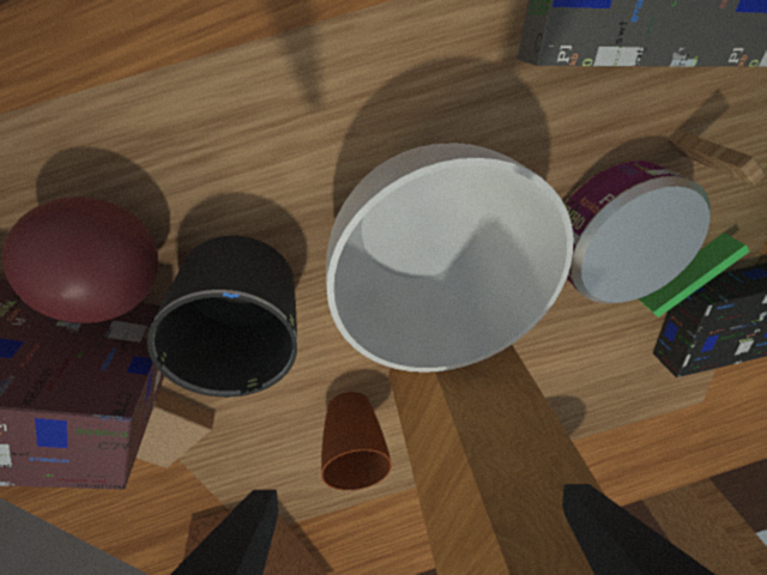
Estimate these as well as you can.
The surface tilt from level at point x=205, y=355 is 88 degrees.
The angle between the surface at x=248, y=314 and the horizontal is 0 degrees.
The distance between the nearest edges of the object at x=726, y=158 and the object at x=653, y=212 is 11 mm.
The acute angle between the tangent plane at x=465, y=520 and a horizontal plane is 90 degrees.
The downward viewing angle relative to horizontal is 54 degrees.
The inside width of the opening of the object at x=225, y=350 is 64 mm.
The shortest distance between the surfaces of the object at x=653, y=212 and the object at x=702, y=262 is 37 mm.
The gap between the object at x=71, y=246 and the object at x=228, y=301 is 7 mm.
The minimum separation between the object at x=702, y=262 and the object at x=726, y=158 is 85 mm.
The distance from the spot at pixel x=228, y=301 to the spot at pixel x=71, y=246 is 93 mm.
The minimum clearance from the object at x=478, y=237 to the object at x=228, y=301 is 22 mm.
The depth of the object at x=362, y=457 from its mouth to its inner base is 52 mm.
